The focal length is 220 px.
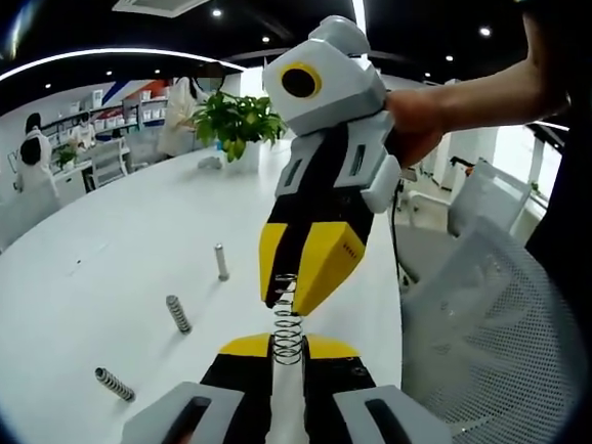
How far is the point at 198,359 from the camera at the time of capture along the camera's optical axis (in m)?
0.180

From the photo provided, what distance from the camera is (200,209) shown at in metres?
0.510

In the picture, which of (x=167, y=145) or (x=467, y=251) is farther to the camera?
(x=167, y=145)

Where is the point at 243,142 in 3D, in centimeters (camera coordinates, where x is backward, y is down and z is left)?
(-72.2, -28.5, 18.6)

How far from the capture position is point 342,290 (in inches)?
11.59

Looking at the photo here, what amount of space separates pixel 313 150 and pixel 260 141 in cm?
69.4

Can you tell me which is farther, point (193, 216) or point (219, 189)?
point (219, 189)

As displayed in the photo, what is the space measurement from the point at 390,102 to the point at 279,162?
91.7 cm

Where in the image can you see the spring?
[288, 325]

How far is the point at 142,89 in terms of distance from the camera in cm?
374.8

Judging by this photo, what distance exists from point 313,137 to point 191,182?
0.682 meters

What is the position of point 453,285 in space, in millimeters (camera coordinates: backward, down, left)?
(-209, 76, -197)

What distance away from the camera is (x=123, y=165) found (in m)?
2.142

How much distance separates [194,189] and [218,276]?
44.7cm

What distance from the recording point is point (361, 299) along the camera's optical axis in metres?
0.279

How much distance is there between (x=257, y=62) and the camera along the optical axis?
4.765 metres

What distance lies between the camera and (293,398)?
15.4 centimetres

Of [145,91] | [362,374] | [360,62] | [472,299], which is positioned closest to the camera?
[362,374]
